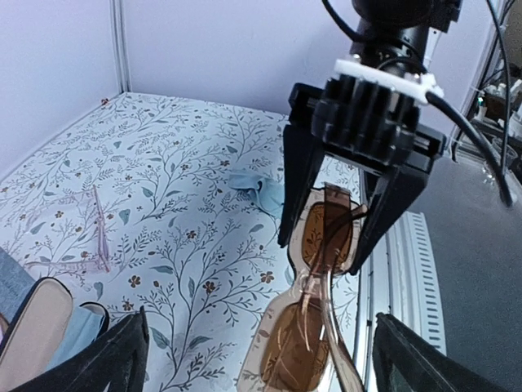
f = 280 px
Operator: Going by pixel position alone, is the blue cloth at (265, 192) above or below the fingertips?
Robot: above
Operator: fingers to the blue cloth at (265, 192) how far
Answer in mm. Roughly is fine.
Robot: 366
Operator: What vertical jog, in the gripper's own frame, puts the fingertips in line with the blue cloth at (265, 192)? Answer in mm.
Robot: 109 down
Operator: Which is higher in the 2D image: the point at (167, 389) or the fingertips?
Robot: the fingertips
